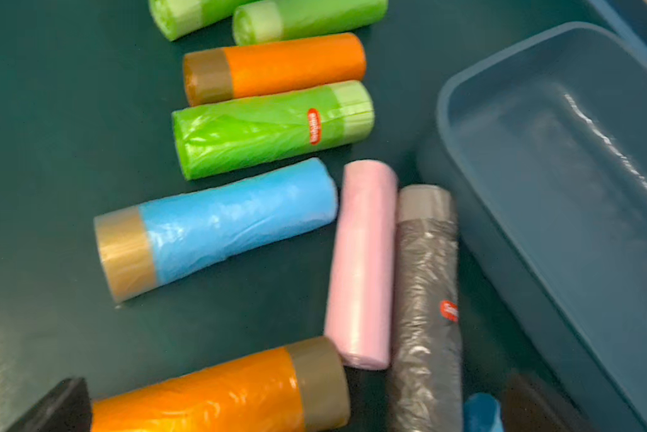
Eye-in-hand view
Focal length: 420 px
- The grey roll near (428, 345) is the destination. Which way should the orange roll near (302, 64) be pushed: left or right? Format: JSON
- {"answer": "right"}
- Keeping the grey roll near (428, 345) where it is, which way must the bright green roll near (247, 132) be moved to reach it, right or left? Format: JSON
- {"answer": "right"}
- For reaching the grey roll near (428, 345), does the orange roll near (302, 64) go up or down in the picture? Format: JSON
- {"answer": "down"}
